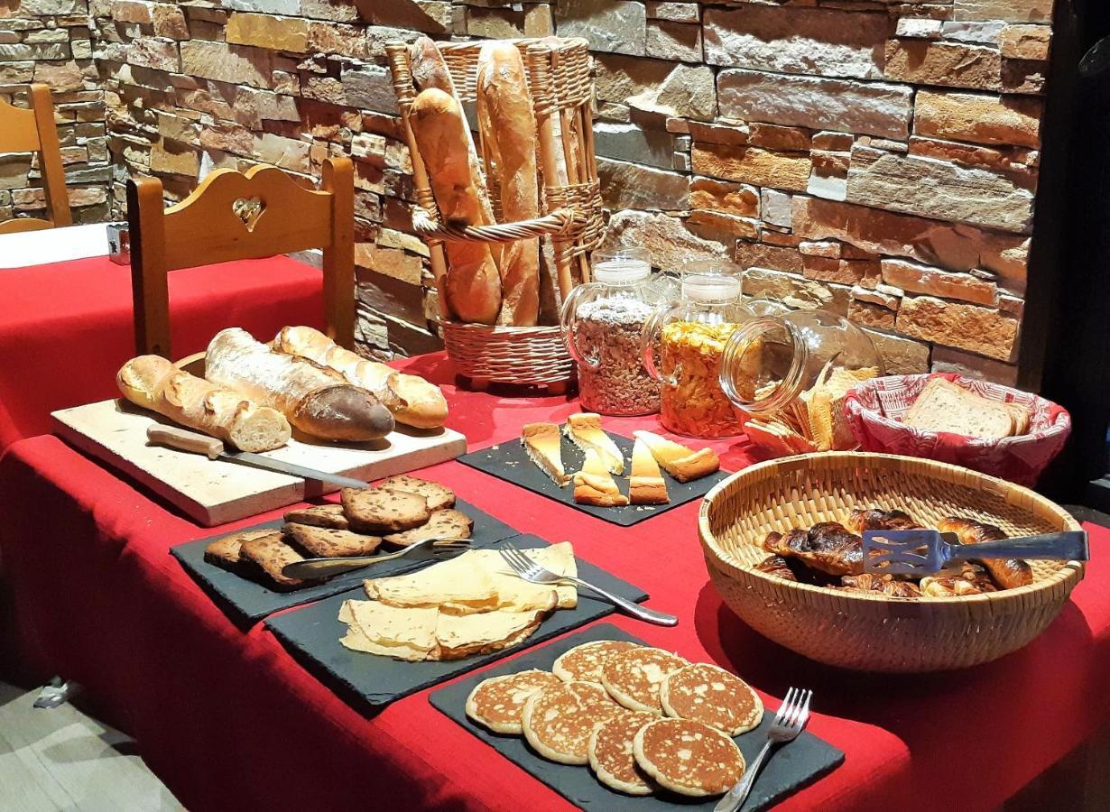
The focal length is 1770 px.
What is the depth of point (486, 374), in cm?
269.3
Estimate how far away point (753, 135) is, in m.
2.585
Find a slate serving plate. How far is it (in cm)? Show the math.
Pixel: (415, 676)
Edges: (302, 662), (645, 595)
Apparent size = sqrt((645 - 302)**2 + (662 - 595)**2) = 349 px
True size ~ 36.6 cm
Distance from the camera = focal length * true size / apparent size = 1770 * 36.6 / 349 = 185.6 cm
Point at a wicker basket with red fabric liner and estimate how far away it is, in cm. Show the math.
Pixel: (954, 448)
Edges: (845, 409), (1062, 444)
Apparent size = sqrt((1062 - 845)**2 + (444 - 409)**2) = 220 px
True size ~ 26.4 cm
Distance from the camera = focal length * true size / apparent size = 1770 * 26.4 / 220 = 212.4 cm
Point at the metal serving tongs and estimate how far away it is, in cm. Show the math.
Pixel: (950, 549)
Edges: (864, 554), (1086, 545)
Apparent size = sqrt((1086 - 864)**2 + (554 - 545)**2) = 222 px
True size ~ 22.9 cm
Distance from the camera = focal length * true size / apparent size = 1770 * 22.9 / 222 = 182.6 cm
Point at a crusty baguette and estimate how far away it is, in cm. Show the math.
Pixel: (511, 172)
Edges: (500, 43), (524, 325)
Apparent size = sqrt((524 - 500)**2 + (325 - 43)**2) = 283 px
True size ~ 41.6 cm
Distance from the camera = focal length * true size / apparent size = 1770 * 41.6 / 283 = 260.2 cm
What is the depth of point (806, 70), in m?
2.470
